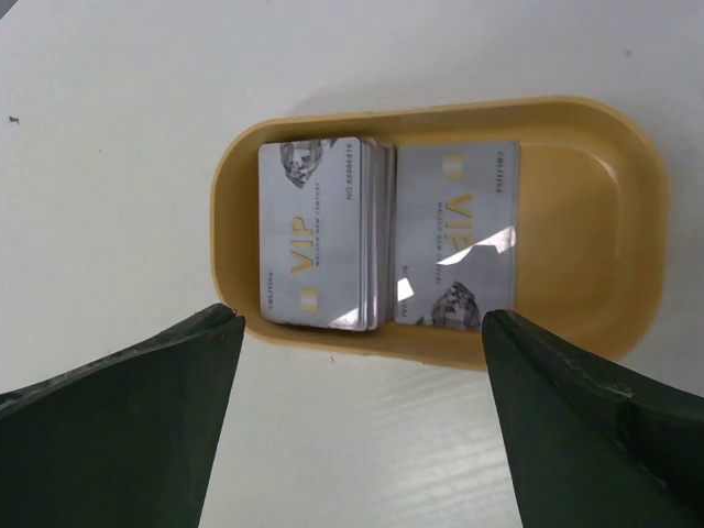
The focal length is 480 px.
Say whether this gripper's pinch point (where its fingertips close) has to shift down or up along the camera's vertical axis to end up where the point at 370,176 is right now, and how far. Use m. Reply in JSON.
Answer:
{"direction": "up", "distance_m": 0.057}

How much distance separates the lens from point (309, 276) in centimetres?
23.2

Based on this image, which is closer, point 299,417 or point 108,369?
point 108,369

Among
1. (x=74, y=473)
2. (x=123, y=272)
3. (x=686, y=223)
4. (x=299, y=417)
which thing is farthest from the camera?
(x=123, y=272)

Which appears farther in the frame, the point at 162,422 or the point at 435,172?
the point at 435,172

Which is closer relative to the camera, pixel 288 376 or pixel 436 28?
pixel 436 28

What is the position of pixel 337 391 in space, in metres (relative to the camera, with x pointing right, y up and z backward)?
(-0.008, -0.069, -0.260)

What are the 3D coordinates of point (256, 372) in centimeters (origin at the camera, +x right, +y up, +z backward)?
(-5.5, -6.4, -28.1)

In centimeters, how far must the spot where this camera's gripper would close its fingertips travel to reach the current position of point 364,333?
8.1

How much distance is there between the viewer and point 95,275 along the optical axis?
0.333 meters

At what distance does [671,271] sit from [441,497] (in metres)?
0.153

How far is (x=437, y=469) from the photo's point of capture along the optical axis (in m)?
0.239

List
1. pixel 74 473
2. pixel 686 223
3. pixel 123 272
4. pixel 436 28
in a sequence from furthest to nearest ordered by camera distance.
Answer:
pixel 123 272 → pixel 436 28 → pixel 686 223 → pixel 74 473

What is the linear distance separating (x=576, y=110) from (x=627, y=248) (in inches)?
2.41

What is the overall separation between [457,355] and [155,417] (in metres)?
0.141

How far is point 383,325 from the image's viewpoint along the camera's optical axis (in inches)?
9.09

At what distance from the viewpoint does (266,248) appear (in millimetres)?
241

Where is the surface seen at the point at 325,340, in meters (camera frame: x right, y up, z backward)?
(-0.013, -0.037, -0.228)

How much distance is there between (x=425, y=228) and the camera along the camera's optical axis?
0.743 ft

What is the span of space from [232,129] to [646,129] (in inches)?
8.40

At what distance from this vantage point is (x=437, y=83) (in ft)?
0.753

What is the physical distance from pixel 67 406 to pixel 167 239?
24.7cm

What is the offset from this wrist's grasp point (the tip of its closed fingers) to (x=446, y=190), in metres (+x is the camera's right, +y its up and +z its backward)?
(0.042, 0.052, -0.073)

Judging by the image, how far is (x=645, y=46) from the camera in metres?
0.193

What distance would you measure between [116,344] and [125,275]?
0.049m

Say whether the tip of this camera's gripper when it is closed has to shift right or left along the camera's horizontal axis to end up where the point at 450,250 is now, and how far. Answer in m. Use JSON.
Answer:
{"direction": "right", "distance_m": 0.044}

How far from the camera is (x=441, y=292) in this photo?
0.225m
